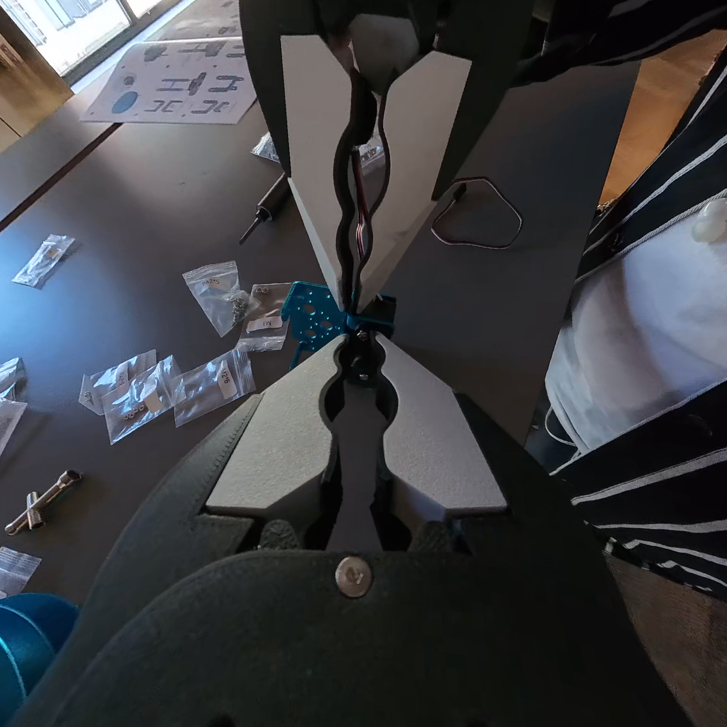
What's the depth to the blue perforated metal bracket at pixel <314, 319>? -> 175 millimeters
What is the true 3D distance from the black screwdriver at pixel <263, 208> to the striped garment at pixel <649, 177>? -> 296 millimeters
Which has the larger depth value, the striped garment at pixel <649, 177> or pixel <132, 13>? -> Pixel <132, 13>
Kindly provide the distance between pixel <679, 86> and the dark grey table at pixel <472, 314>. -> 2836 millimeters
